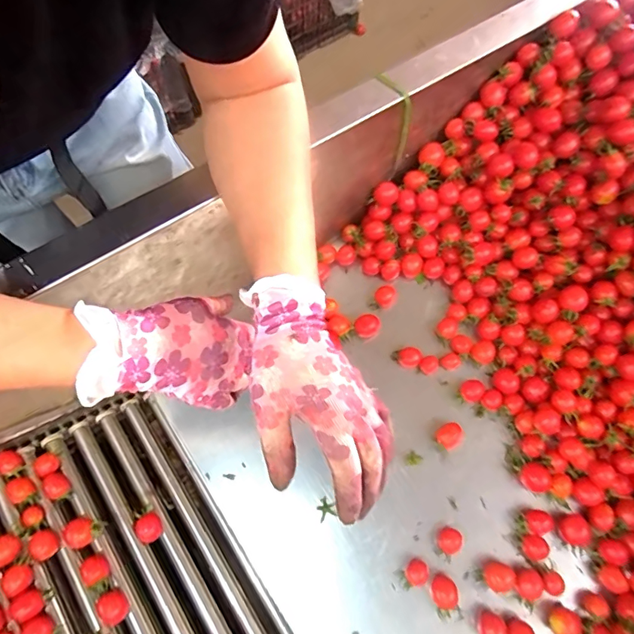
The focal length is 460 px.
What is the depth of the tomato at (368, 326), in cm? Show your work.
Edge pixels: (353, 325), (381, 325)
Actual size ≈ 3.5 cm
Size in pixels = 381 − 353 = 28 px
Distance = focal length × actual size / size in pixels = 460 × 3.5 / 28 = 57.5 cm
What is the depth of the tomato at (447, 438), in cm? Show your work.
Edge pixels: (438, 444), (460, 425)
Actual size ≈ 3.4 cm
Size in pixels = √((460 − 438)² + (444 − 425)²) = 29 px
Distance = focal length × actual size / size in pixels = 460 × 3.4 / 29 = 53.9 cm
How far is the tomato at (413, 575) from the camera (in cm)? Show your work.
Edge pixels: (414, 557), (414, 587)
Actual size ≈ 3.3 cm
Size in pixels = 587 − 557 = 30 px
Distance = focal length × actual size / size in pixels = 460 × 3.3 / 30 = 50.6 cm
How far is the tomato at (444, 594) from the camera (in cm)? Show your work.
Edge pixels: (444, 574), (444, 610)
Actual size ≈ 3.9 cm
Size in pixels = 610 − 574 = 36 px
Distance = focal length × actual size / size in pixels = 460 × 3.9 / 36 = 49.8 cm
